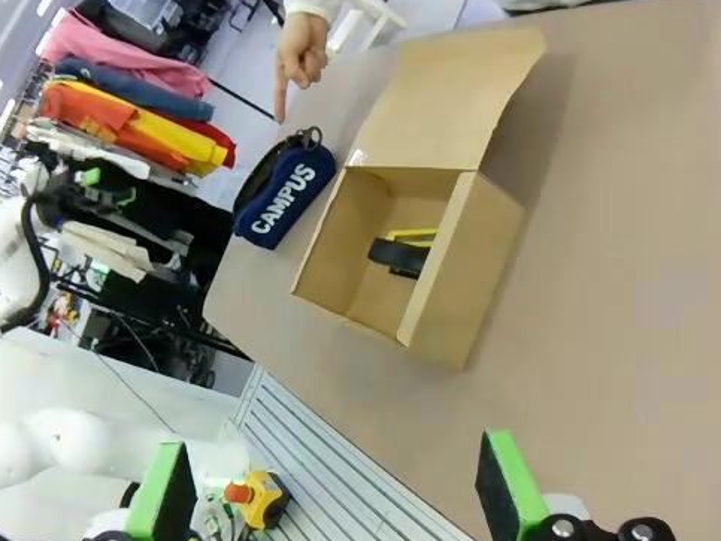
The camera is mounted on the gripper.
As far as I can tell, the box seen at (412, 229) is 0.683 m from the camera.
The surface at (105, 160) and the box seen at (412, 229) are 1.488 m apart.
Depth-wise, the surface at (353, 371) exceeds the surface at (439, 334) by 0.159 m.
